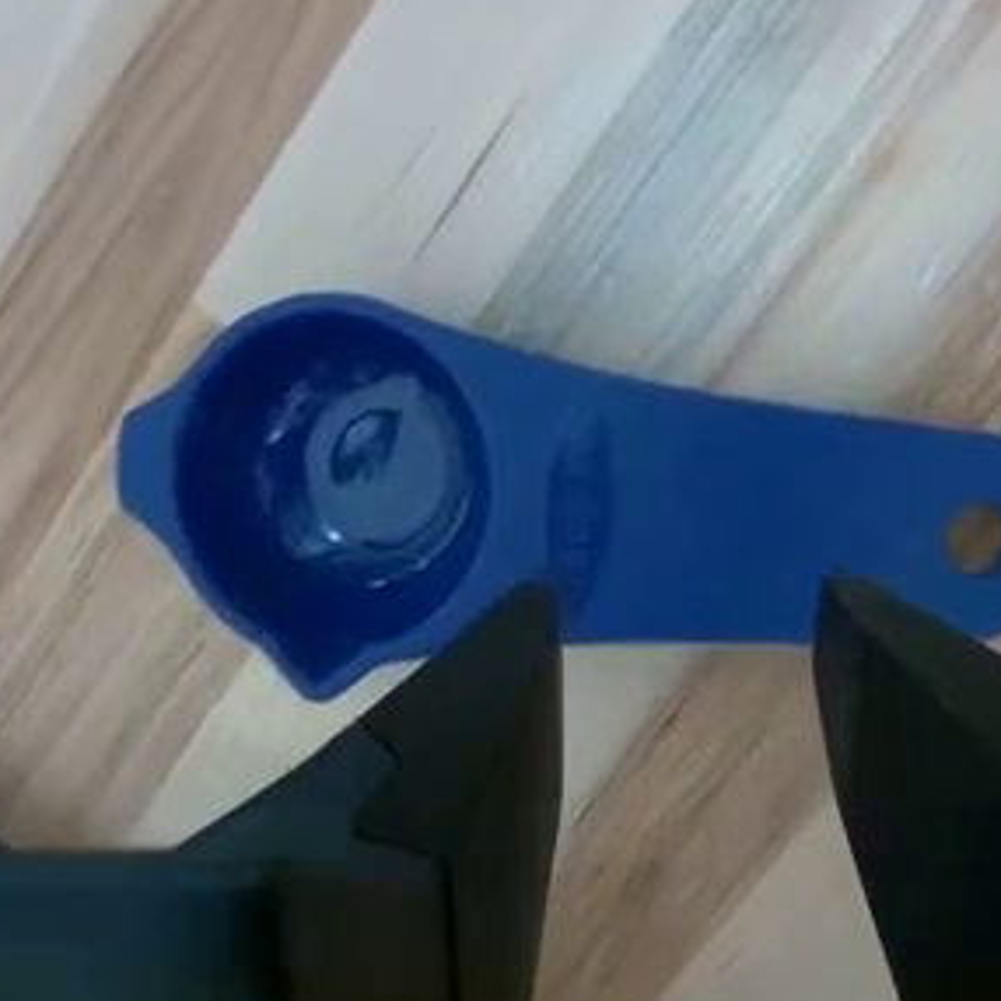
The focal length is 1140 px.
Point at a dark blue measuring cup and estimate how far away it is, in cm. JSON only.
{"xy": [379, 467], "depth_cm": 17.8}
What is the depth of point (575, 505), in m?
0.155
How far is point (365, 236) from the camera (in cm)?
18.3
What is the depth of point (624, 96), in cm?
17.3
